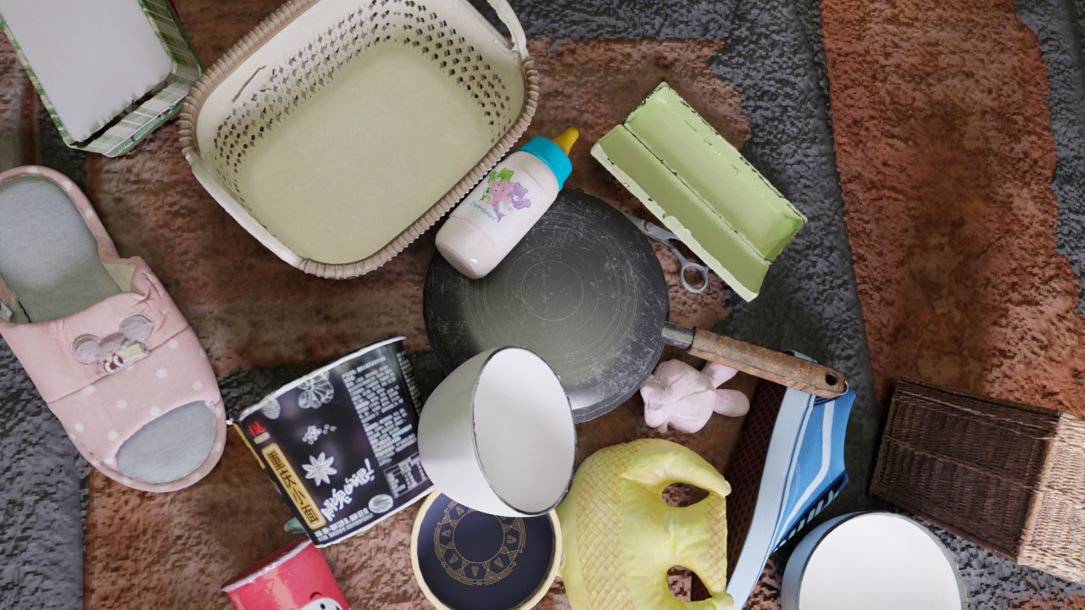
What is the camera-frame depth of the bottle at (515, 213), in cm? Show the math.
Opposite edges: (575, 129), (451, 265)
True span across the line of sight: about 14.0 cm
Span in pixels = sqrt((575 - 451)^2 + (265 - 129)^2) = 184 px
Focal length: about 780 px
Distance = focal length * true span / span in pixels = 780 * 14.0 / 184 = 59.3 cm
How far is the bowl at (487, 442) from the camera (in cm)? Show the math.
Opposite edges: (500, 347), (501, 516)
True span across the line of sight: about 11.7 cm
Span in pixels = sqrt((501 - 500)^2 + (516 - 347)^2) = 169 px
Distance = focal length * true span / span in pixels = 780 * 11.7 / 169 = 54.0 cm
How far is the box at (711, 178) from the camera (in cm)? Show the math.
Opposite edges: (627, 117), (775, 259)
True span across the line of sight: about 18.2 cm
Span in pixels = sqrt((775 - 627)^2 + (259 - 117)^2) = 205 px
Distance = focal length * true span / span in pixels = 780 * 18.2 / 205 = 69.2 cm
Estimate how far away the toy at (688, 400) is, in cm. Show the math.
Opposite edges: (642, 398), (748, 398)
True span across the line of sight: about 9.0 cm
Span in pixels = 748 - 642 = 106 px
Distance = focal length * true span / span in pixels = 780 * 9.0 / 106 = 66.2 cm
